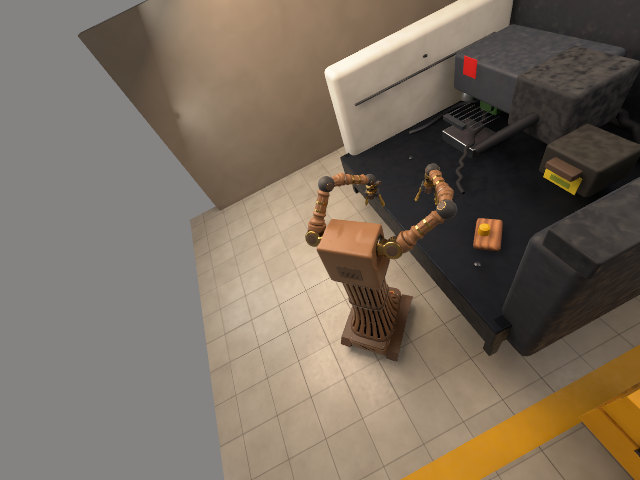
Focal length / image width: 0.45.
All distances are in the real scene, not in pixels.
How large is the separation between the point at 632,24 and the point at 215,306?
3.88 meters

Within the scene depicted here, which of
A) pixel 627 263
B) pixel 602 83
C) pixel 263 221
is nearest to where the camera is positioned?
pixel 627 263

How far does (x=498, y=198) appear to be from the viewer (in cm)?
207.1

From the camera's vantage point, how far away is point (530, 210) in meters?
1.94

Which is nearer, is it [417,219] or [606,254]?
[606,254]

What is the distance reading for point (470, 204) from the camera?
6.922 ft

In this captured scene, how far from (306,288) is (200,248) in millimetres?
1660

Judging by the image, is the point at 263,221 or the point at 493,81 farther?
the point at 263,221

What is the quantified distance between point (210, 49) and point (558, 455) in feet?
13.56

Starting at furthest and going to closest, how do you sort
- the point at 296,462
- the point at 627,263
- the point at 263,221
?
the point at 263,221, the point at 296,462, the point at 627,263

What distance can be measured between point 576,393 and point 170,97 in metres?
4.13

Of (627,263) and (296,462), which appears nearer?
(627,263)

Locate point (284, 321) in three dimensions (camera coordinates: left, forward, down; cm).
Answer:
(33.4, 280.4, 76.7)

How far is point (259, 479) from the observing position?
210.5cm

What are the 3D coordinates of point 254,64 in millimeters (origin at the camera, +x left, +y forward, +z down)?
(687, 3125, -1840)

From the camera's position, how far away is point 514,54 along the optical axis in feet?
6.99

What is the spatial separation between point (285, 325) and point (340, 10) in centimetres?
323.8

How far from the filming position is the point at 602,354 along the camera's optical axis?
196.3 cm

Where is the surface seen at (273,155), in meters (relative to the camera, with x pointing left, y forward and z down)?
(0.607, 3.893, -1.104)

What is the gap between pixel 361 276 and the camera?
1690 millimetres

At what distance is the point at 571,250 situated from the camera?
3.174ft

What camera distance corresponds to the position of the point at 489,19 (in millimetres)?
2432

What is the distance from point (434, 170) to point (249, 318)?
7.230 ft
